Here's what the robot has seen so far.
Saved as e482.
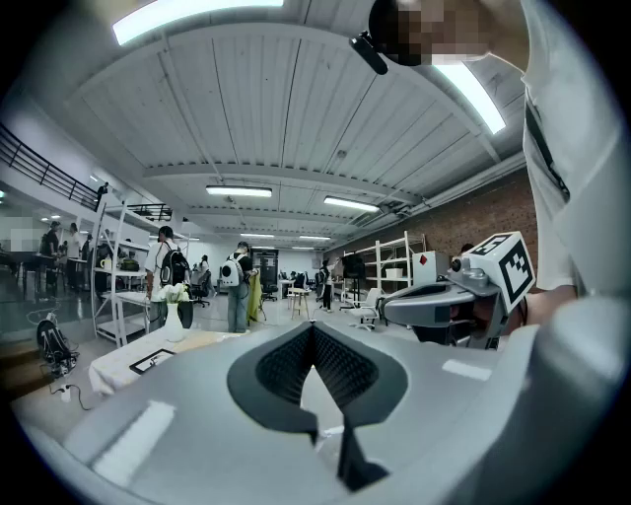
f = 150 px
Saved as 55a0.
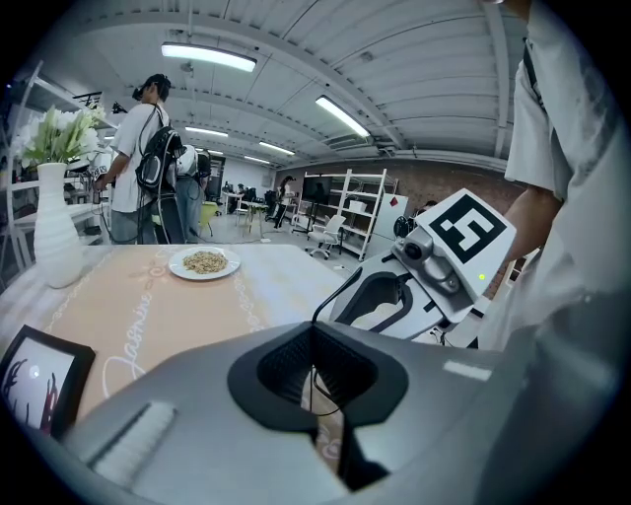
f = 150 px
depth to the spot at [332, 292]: 1.0 ft
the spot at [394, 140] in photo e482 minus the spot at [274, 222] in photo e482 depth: -10.5 ft
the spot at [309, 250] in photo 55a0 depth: 10.5 ft
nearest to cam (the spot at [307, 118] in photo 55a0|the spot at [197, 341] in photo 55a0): The spot at [197, 341] in photo 55a0
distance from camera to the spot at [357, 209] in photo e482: 13.3 ft
